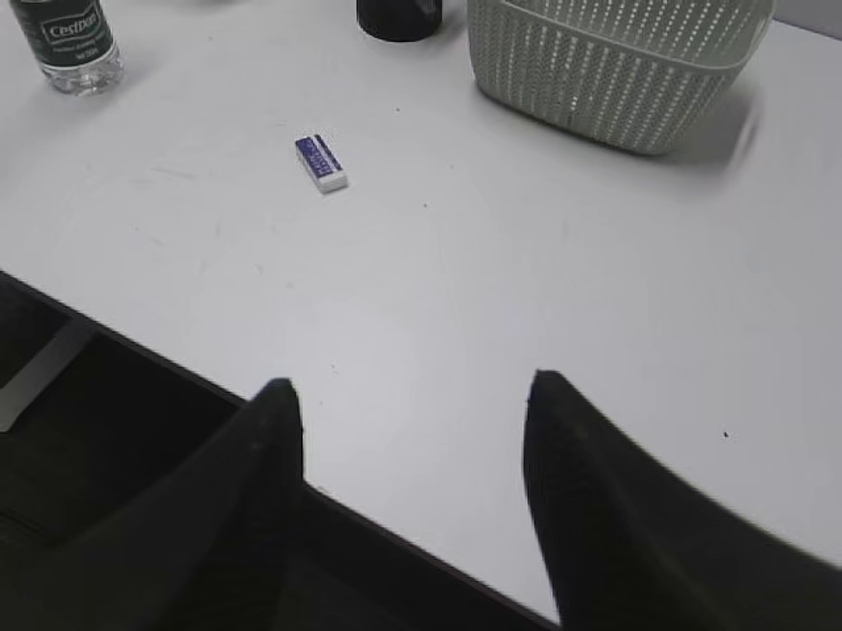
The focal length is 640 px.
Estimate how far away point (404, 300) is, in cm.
40.6
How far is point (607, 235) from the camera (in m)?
0.445
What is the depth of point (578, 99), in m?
0.470
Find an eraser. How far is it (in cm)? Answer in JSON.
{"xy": [317, 157], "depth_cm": 46.2}
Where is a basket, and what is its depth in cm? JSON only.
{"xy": [621, 72], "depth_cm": 43.7}
